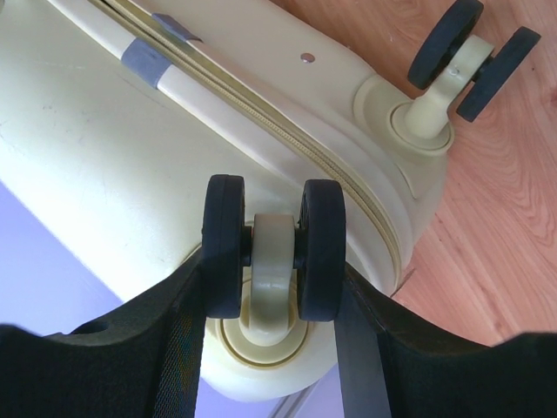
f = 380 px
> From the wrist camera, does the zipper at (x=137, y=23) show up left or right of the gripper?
Left, as far as I can tell.
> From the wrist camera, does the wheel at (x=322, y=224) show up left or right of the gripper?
Right, as far as I can tell.
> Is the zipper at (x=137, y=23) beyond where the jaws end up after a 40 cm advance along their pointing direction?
No
